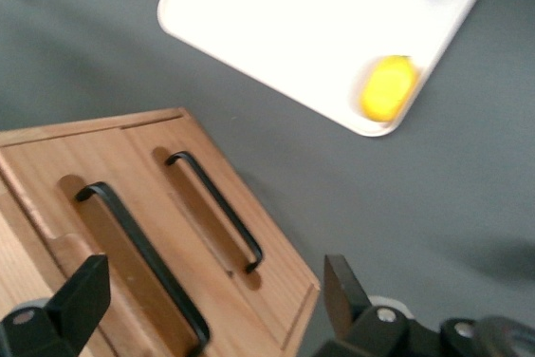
Planning a pinch grasp on the yellow lemon at (390,84): how wide is it? No need to be exact.
Approximately 2 inches.
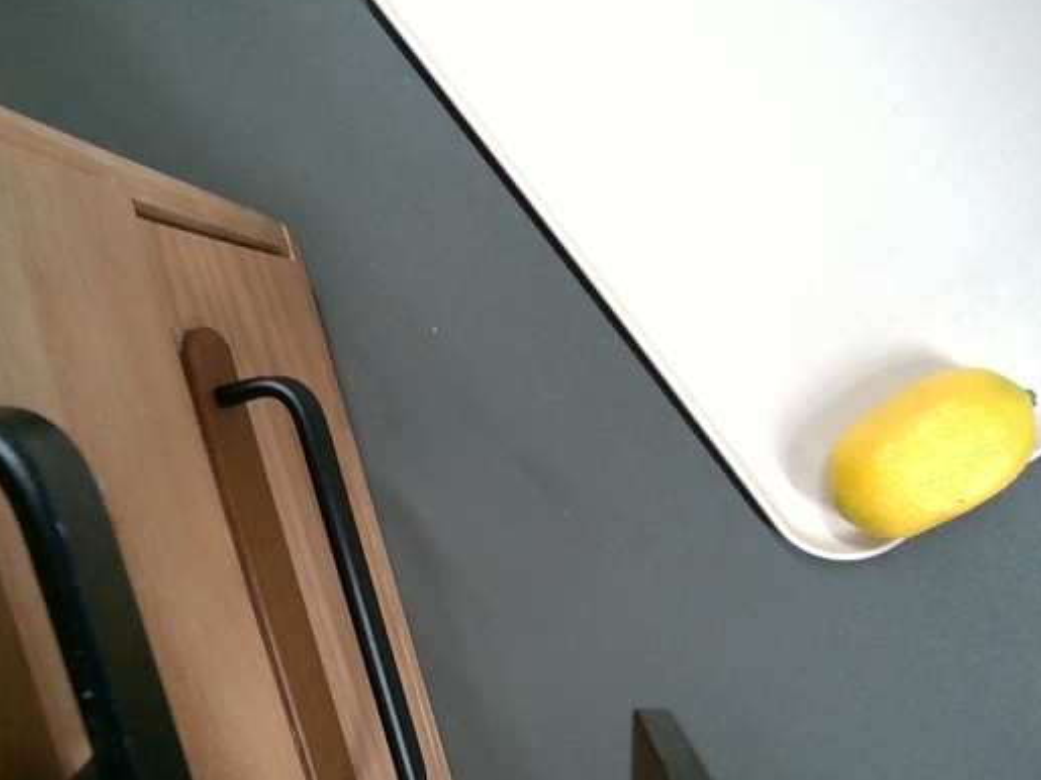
Planning a pinch grasp on the lemon at (953,437): how wide is it? No need to be exact.
Approximately 2 inches.
